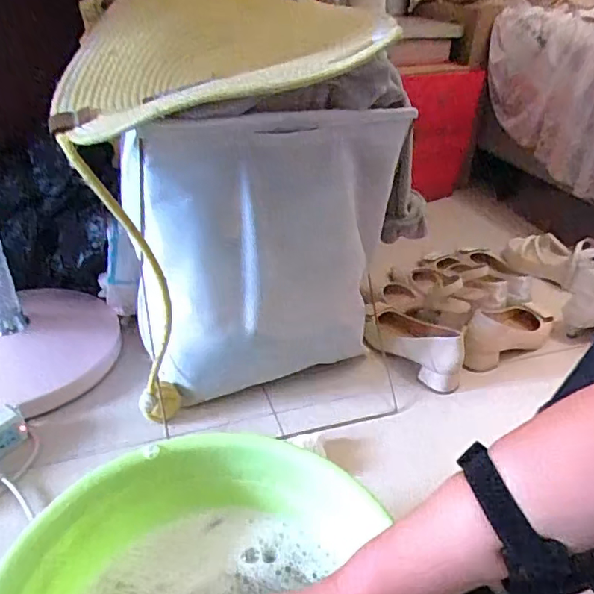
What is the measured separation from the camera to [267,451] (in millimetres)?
562

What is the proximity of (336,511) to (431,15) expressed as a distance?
1323mm

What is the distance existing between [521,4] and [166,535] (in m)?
1.410

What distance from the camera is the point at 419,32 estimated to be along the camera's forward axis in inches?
53.85

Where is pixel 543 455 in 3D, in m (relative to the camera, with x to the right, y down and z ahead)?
(0.151, 0.097, 0.328)

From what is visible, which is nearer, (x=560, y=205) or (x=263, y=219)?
(x=263, y=219)

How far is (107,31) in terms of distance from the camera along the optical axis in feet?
2.775

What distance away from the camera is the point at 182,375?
2.546 ft

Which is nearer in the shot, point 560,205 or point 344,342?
point 344,342

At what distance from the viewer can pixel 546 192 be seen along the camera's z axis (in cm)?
141.0

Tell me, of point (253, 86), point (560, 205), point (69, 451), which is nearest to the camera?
point (253, 86)

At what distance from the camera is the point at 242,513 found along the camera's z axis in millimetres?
590

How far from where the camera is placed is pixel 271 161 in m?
0.633

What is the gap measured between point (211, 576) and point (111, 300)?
0.533 m

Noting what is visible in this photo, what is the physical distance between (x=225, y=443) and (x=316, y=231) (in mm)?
291

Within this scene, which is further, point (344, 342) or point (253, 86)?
point (344, 342)

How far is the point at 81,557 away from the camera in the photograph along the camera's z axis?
0.508 meters

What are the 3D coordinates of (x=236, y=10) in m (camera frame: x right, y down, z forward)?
(-0.082, -0.392, 0.733)

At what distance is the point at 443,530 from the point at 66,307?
79.1 centimetres

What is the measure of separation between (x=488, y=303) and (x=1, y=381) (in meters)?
0.830

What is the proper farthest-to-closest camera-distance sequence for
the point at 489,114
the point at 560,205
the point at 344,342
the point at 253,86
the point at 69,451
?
the point at 560,205
the point at 489,114
the point at 344,342
the point at 69,451
the point at 253,86

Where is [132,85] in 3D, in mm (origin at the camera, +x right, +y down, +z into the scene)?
(-192, -246, 624)

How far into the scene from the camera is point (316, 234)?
697 mm
